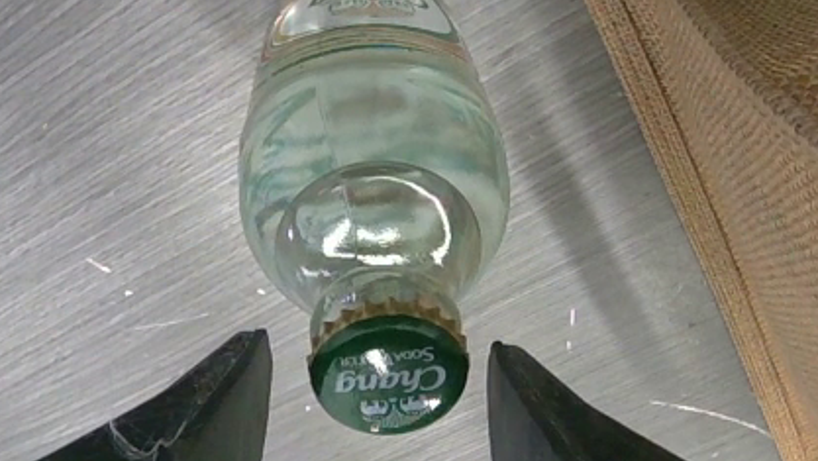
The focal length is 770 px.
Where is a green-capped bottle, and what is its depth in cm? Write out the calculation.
Location: (371, 157)
Edges: (240, 198), (507, 198)
Apparent span = 507 − 240 = 267 px
Actual span ≈ 5.8 cm
Distance from the camera = focal length × actual span ÷ apparent span = 770 × 5.8 ÷ 267 = 16.7 cm
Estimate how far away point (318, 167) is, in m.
0.154
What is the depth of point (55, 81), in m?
0.270
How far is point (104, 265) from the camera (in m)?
0.316
